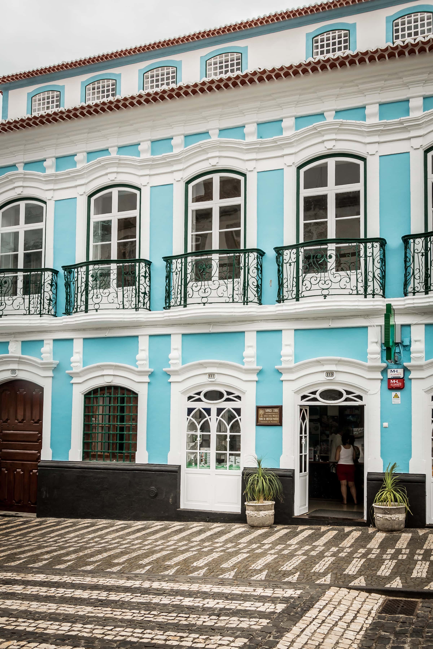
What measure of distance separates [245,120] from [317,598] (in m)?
7.78

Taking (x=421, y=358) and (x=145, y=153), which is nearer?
(x=421, y=358)

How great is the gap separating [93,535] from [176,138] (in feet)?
22.2

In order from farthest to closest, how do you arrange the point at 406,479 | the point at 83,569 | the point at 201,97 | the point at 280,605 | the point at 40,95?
1. the point at 40,95
2. the point at 201,97
3. the point at 406,479
4. the point at 83,569
5. the point at 280,605

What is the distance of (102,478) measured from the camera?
11594mm

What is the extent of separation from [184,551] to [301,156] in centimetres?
633

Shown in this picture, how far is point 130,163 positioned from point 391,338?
5.64m

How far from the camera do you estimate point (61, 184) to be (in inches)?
500

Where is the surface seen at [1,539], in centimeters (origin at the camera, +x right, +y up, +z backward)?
(-318, -319, -993)

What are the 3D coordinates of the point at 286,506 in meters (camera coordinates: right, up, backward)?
(1.08, -2.82, -10.34)

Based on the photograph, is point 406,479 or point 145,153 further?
point 145,153

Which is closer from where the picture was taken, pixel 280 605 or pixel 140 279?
pixel 280 605

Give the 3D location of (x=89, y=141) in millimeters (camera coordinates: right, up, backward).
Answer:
(-2369, 3412, -12492)

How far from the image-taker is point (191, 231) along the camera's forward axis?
38.3 feet

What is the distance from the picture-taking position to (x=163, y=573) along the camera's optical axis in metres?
7.50

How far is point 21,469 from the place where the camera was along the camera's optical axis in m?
12.5

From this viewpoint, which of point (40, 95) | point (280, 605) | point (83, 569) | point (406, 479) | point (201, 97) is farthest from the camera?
point (40, 95)

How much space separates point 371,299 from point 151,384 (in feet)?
13.3

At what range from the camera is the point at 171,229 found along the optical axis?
11.7 m

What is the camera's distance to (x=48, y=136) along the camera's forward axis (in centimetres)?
1277

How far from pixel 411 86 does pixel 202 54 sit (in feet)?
15.0

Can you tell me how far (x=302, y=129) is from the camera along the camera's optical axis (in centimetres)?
1076

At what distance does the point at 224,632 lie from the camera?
18.4 feet
